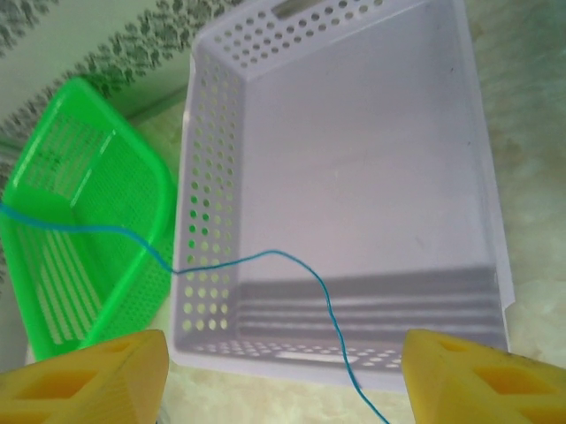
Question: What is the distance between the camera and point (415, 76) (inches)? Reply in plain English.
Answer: Along the camera's viewing axis, point (415, 76) is 12.3 in out.

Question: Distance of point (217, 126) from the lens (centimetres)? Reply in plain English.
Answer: The range from the camera to point (217, 126) is 37.9 cm.

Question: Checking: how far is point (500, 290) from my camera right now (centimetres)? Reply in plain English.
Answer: Along the camera's viewing axis, point (500, 290) is 17.5 cm out.

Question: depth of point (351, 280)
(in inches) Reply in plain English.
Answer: In this image, the depth of point (351, 280) is roughly 11.9 in.

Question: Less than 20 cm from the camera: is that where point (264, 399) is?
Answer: no

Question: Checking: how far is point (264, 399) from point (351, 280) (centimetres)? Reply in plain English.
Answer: Taking depth into account, point (264, 399) and point (351, 280) are 14.1 cm apart.

